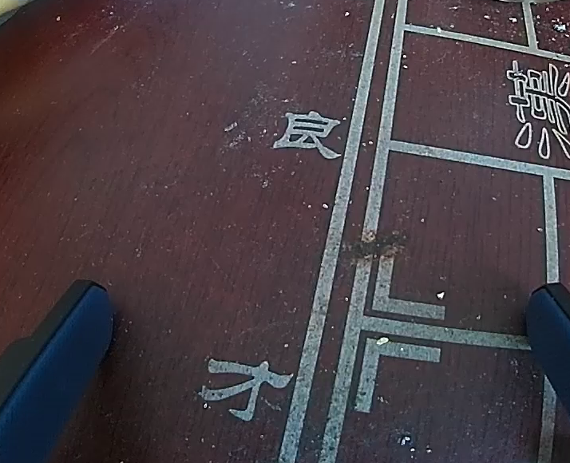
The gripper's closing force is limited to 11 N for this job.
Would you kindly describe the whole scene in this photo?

The photo looks down at a dark reddish-brown surface printed with pale grey lines and Chinese-style characters, much like a game board. Small pale specks are scattered over it, and there is a rusty-looking mark on the double line. Two dark blue gripper fingers reach in from the left and right edges.

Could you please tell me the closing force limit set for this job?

11 N

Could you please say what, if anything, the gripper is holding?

The gripper does not appear to be holding anything, as its fingers are apart with nothing between them but the surface in the background.

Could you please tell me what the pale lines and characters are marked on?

A dark reddish-brown surface

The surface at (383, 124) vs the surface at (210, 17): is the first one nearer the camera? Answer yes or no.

yes

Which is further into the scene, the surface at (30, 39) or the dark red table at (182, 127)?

Probably the surface at (30, 39).

